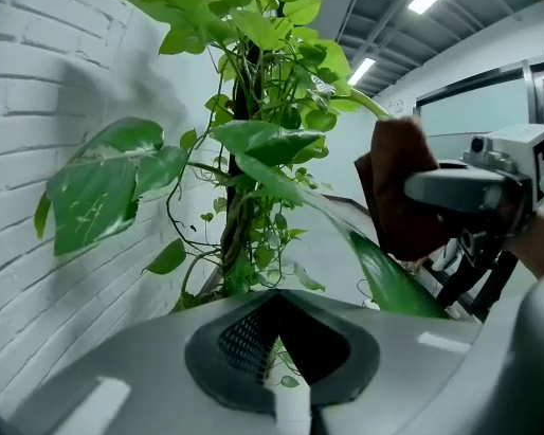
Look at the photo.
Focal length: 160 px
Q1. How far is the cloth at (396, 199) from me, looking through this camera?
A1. I'd estimate 13 cm.

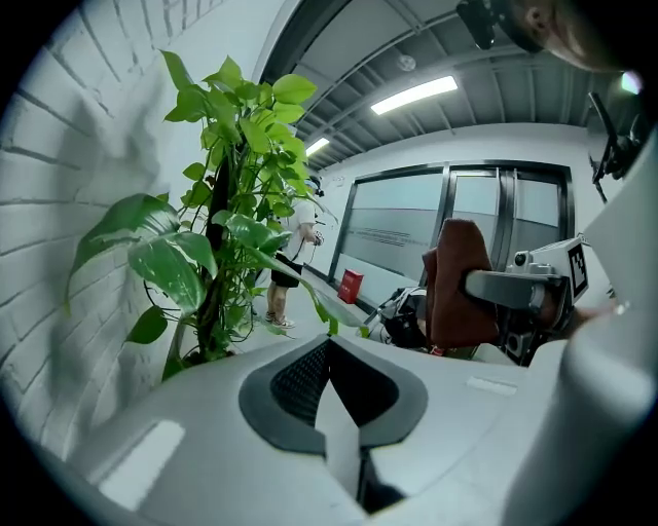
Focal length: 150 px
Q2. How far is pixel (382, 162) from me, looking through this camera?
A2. I'd estimate 276 cm.

